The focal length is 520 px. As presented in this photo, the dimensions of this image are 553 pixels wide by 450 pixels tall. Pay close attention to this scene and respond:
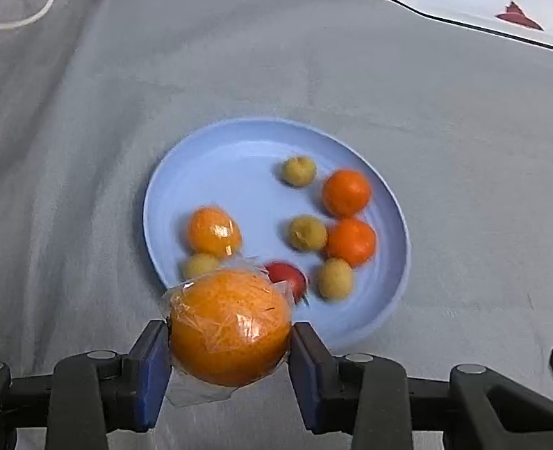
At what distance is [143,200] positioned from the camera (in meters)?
0.362

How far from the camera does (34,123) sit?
1.112 feet

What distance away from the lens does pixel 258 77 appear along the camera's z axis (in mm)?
471

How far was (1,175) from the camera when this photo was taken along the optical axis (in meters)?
0.293

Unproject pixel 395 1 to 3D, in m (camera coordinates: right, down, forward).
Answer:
(0.152, -0.275, 0.590)

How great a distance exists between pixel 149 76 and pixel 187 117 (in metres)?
0.062

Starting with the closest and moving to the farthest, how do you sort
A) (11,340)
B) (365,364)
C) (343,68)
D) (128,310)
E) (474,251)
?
(365,364) → (11,340) → (128,310) → (474,251) → (343,68)

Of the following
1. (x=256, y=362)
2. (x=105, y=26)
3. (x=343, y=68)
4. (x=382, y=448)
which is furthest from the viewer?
(x=343, y=68)

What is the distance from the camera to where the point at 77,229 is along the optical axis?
13.37 inches

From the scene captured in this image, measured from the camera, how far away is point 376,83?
50.4 centimetres

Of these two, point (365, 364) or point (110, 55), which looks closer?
point (365, 364)

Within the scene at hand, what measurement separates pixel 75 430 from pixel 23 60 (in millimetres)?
298

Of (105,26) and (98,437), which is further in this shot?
(105,26)

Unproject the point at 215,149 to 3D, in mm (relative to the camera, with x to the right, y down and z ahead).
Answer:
(-47, -58, 397)

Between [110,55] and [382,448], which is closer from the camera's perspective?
[382,448]

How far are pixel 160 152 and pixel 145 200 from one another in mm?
63

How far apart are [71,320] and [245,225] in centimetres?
14.1

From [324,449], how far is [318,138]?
0.239 metres

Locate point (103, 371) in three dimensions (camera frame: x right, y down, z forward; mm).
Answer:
(-35, 30, 98)

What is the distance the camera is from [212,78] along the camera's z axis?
0.457 m

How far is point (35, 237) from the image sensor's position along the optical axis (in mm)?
332

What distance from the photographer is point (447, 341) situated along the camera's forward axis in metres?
0.365
